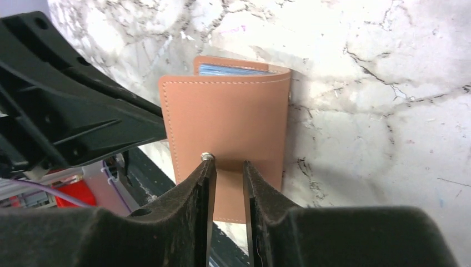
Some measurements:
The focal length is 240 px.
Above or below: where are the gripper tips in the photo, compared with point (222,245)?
Above.
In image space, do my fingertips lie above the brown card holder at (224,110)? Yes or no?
No.
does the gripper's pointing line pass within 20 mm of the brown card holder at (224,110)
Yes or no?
No.
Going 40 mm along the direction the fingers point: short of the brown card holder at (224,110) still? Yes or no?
No.
